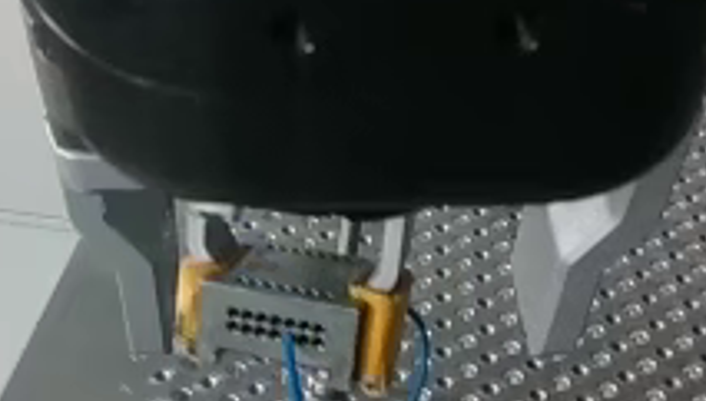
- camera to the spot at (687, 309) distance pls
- approximately 0.502 metres
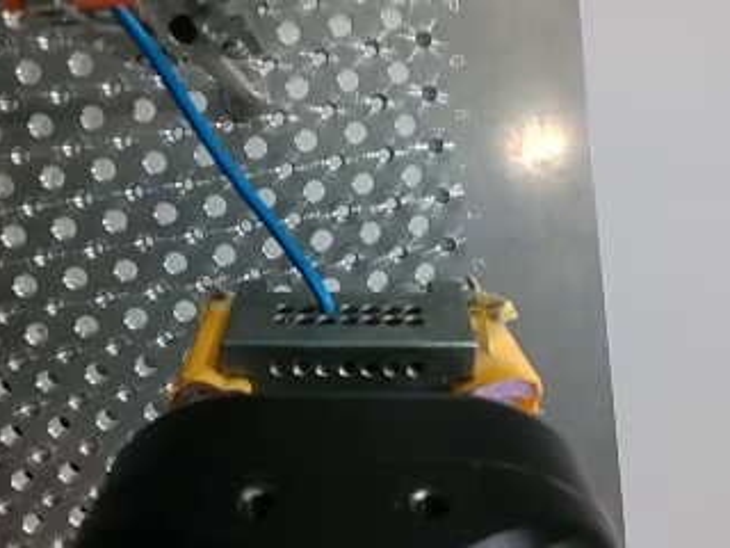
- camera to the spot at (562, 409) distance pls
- approximately 0.322 metres
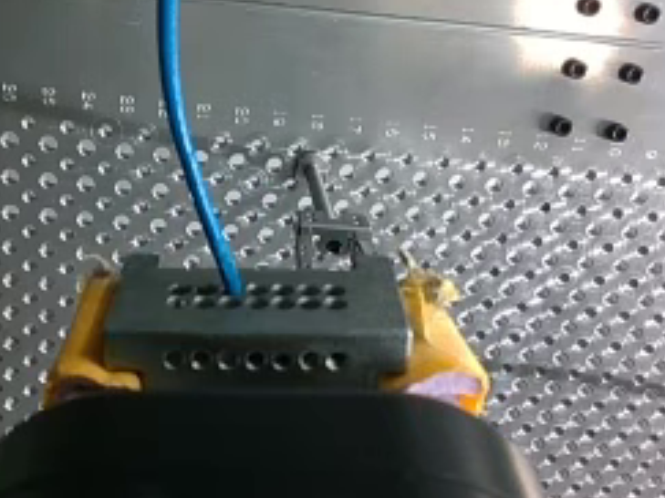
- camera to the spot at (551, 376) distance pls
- approximately 0.522 metres
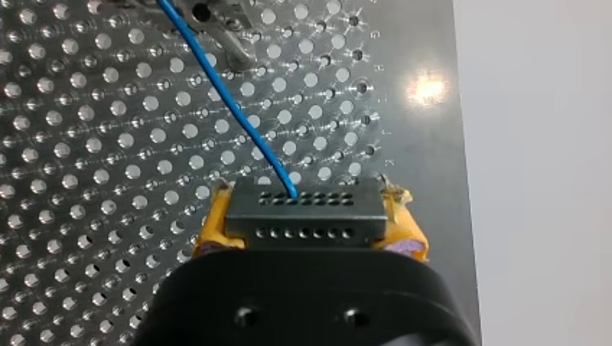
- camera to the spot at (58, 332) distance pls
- approximately 0.315 metres
